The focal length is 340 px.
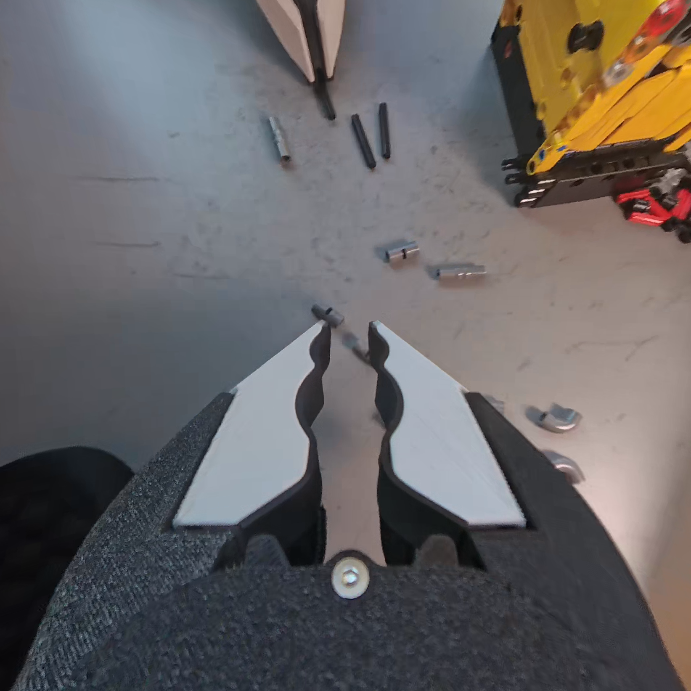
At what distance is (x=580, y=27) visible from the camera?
110mm

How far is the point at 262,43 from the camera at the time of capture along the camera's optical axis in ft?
0.666

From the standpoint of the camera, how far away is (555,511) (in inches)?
2.46

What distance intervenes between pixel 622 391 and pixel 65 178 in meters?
0.316

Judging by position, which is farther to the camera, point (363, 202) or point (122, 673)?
point (363, 202)

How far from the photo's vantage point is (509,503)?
0.064 m

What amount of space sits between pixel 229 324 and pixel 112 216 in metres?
0.087

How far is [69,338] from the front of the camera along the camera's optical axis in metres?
0.178

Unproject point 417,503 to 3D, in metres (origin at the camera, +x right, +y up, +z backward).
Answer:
(0.014, -0.032, -0.066)

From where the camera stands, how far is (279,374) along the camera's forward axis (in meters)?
0.102

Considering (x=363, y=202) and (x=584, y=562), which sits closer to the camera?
(x=584, y=562)

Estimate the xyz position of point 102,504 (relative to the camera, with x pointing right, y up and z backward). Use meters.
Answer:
(-0.104, -0.069, -0.146)

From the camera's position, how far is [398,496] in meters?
0.069

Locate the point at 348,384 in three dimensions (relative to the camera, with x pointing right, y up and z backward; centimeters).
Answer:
(0.2, -2.1, -17.3)

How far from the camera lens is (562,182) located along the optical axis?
164 millimetres

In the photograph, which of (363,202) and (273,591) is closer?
(273,591)

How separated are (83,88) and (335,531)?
0.275m

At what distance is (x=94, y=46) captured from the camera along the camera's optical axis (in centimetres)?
20.3

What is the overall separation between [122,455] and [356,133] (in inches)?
8.25

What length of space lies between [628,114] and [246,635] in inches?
7.95

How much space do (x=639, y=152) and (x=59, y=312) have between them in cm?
30.0
